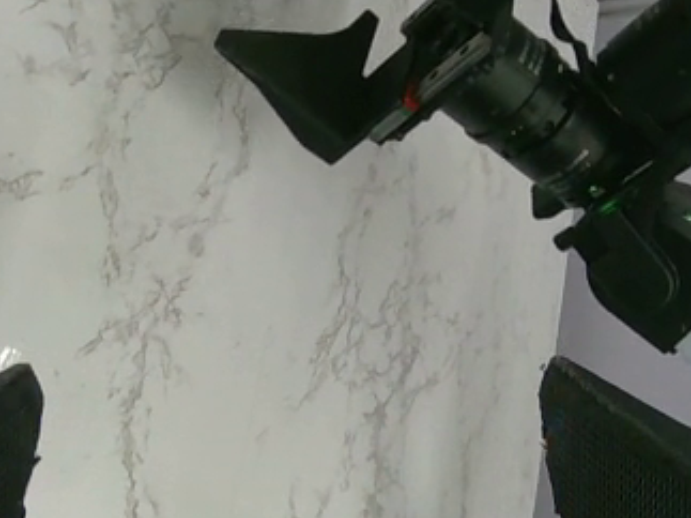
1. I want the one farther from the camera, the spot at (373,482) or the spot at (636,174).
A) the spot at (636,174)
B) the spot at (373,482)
B
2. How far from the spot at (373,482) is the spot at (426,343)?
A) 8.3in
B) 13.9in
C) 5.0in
C
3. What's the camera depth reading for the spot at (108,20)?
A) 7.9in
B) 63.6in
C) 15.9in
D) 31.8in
C
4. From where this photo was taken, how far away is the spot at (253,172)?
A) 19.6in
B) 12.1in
A
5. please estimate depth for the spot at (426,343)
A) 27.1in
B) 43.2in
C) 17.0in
A
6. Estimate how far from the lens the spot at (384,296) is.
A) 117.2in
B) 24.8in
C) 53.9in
B
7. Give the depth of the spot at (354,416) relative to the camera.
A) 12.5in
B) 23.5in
B
